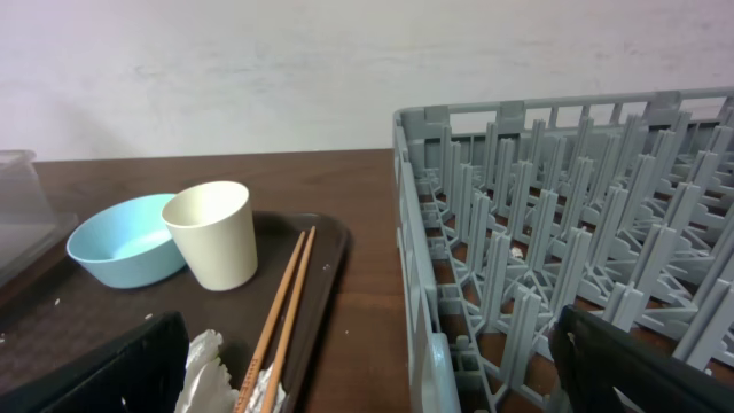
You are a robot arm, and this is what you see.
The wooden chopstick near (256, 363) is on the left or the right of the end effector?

left

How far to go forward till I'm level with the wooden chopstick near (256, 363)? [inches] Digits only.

5.0

